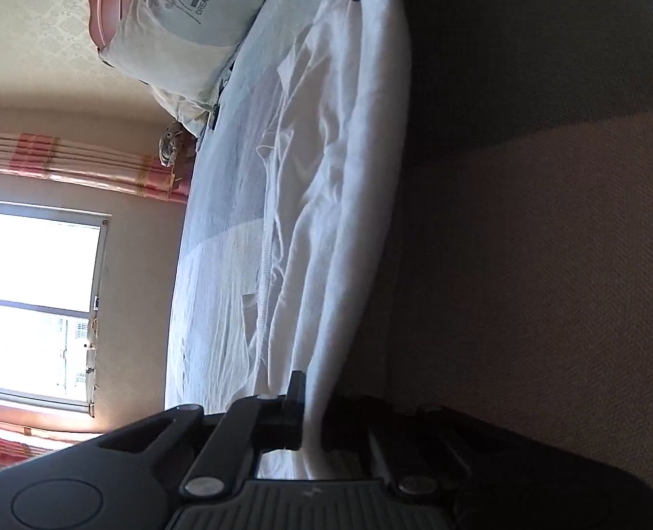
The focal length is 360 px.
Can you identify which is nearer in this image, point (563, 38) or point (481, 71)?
point (563, 38)

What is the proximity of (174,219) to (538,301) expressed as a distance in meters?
2.419

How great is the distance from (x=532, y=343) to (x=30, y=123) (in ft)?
9.378

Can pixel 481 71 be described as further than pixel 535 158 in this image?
Yes

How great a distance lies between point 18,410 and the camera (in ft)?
5.536

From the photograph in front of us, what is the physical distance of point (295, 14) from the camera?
1.292ft

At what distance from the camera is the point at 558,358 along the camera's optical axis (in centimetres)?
8.2

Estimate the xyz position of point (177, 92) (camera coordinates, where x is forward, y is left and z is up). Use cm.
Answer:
(96.1, 44.9, 54.1)

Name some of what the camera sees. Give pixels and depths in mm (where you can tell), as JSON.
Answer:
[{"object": "pale bed sheet", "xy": [224, 239]}, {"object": "pillow", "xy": [184, 28], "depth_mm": 679}, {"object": "white garment", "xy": [345, 200]}]

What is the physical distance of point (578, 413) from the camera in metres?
0.073

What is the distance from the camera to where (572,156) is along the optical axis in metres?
0.086

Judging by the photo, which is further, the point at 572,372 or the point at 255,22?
the point at 255,22

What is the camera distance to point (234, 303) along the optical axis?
15.32 inches

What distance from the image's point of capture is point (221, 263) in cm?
47.4

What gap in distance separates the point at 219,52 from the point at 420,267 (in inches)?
35.78

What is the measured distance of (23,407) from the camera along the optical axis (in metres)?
1.718

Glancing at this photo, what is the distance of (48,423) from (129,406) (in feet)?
2.184

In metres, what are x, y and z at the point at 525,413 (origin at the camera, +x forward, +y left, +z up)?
(0.087, -0.058, -0.041)
